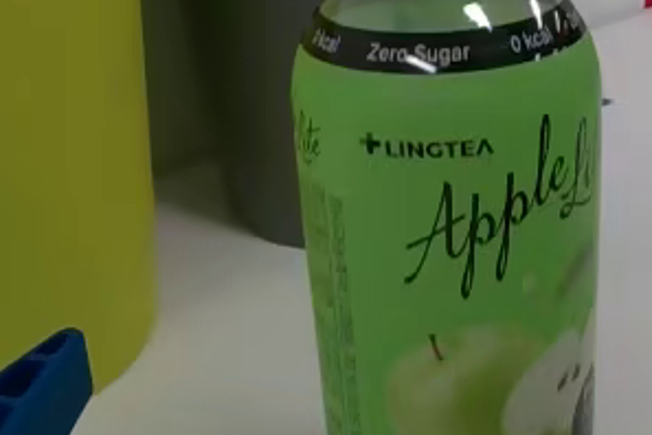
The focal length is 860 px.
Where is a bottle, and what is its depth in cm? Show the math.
Location: (453, 273)
Endpoints: (306, 251), (598, 251)
Apparent span = 598 − 306 = 292 px
Physical span ≈ 5.9 cm
Distance = focal length × physical span / apparent span = 860 × 5.9 / 292 = 17.4 cm
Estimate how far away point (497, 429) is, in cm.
17.2
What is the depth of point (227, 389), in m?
0.32
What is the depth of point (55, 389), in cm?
14.6
